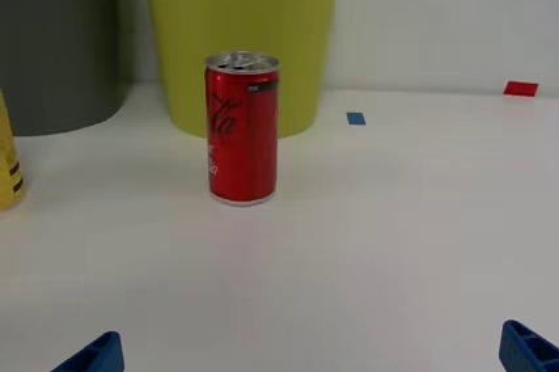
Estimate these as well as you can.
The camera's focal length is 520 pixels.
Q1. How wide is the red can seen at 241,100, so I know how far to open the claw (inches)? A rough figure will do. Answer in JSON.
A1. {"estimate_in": 2}

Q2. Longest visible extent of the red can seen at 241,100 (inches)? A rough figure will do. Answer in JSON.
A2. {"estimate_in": 4}

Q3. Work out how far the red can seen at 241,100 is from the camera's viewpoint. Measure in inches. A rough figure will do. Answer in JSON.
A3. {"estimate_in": 14}

